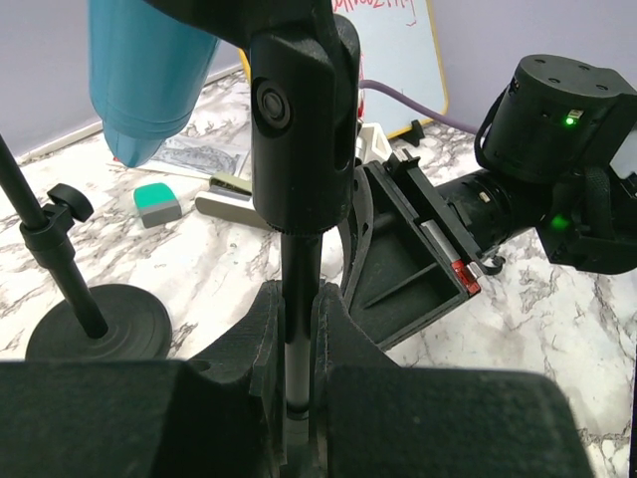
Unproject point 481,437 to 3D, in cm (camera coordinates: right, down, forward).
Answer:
(1.3, 1.5, 3.0)

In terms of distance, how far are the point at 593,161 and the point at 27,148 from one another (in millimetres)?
623

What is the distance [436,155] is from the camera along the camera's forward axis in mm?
613

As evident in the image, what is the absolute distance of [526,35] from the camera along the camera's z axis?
22.54 inches

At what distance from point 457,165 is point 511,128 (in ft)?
1.26

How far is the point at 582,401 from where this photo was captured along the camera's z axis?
1.180 ft

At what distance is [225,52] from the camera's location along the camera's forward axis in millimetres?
713

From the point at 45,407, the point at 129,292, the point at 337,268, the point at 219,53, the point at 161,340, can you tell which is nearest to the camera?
the point at 45,407

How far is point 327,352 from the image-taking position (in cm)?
8.2

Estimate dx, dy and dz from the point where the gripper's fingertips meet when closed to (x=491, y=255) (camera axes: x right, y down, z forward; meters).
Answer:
(0.119, -0.011, 0.108)

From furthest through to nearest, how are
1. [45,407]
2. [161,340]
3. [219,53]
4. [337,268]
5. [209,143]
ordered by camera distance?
[219,53] → [209,143] → [337,268] → [161,340] → [45,407]

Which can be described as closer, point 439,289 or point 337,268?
point 439,289

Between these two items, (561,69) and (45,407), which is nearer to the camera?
(45,407)

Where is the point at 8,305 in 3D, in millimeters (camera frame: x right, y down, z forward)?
(-286, 56, 351)

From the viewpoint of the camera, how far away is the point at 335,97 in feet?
0.25

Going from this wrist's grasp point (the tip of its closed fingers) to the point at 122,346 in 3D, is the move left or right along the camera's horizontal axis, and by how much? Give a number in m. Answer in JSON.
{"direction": "left", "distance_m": 0.158}

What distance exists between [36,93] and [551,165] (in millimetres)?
584

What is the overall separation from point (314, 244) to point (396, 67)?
1.829 ft

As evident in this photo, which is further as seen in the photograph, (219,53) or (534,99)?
(219,53)

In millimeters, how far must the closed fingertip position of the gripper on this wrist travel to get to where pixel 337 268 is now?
285

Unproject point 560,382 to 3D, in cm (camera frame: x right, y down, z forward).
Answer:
(22.9, 13.3, 37.0)

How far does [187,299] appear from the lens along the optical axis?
1.249 ft

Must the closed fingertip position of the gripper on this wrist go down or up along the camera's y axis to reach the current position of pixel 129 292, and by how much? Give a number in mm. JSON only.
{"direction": "down", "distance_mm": 26}

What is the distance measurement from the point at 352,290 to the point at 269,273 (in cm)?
21.6

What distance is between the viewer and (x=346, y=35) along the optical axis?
0.08 meters

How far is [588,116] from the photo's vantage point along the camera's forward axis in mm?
213

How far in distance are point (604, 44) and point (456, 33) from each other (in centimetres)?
20.5
